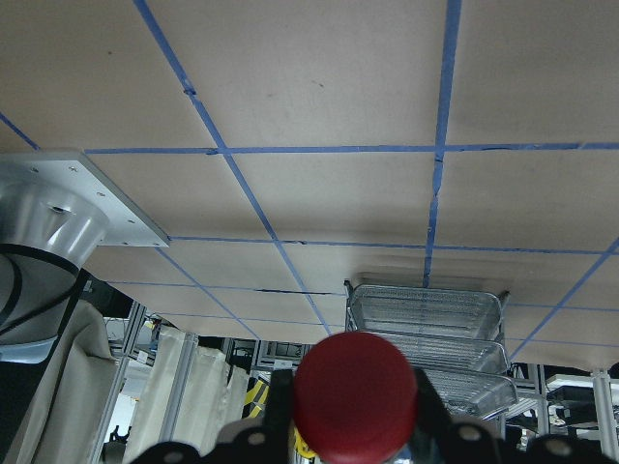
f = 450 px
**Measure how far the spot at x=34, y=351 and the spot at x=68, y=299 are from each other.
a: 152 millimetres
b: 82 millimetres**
b: 82 millimetres

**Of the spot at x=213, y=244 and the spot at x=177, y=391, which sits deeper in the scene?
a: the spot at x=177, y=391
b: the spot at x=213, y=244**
a: the spot at x=177, y=391

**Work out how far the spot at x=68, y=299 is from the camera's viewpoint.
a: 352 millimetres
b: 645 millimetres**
b: 645 millimetres

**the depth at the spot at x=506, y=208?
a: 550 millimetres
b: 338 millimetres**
a: 550 millimetres

